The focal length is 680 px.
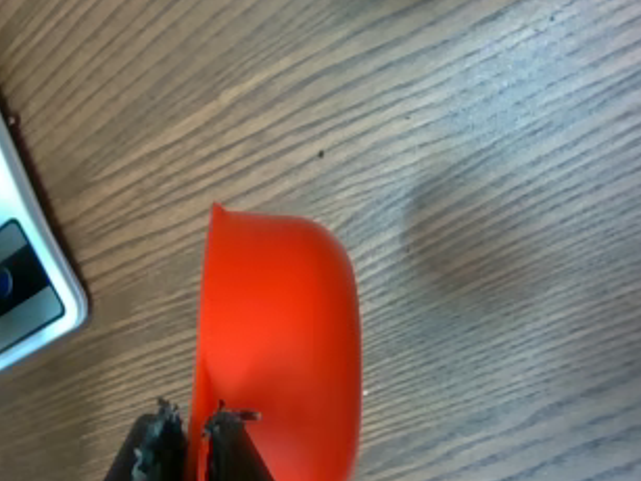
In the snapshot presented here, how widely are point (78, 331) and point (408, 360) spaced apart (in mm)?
170

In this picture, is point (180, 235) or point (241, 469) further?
point (180, 235)

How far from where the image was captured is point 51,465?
357 millimetres

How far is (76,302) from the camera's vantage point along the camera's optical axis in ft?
1.058

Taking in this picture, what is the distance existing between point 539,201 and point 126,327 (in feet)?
0.643

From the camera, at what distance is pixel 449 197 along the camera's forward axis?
269 millimetres

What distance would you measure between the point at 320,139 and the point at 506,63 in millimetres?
75

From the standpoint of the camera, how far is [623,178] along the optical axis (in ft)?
0.814

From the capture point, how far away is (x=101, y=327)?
335 mm

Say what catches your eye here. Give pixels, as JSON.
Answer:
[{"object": "orange scoop", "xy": [276, 356]}]

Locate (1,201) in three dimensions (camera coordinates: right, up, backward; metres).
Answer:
(-0.161, 0.019, -0.322)

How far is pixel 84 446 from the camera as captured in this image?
34.7 centimetres

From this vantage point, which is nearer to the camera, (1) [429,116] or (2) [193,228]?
(1) [429,116]

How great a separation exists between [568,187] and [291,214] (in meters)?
0.106

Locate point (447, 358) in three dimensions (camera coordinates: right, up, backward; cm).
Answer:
(4.7, -4.5, -27.6)

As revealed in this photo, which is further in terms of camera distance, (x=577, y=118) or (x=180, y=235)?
(x=180, y=235)

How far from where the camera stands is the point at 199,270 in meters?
0.311

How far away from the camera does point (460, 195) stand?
0.267 meters
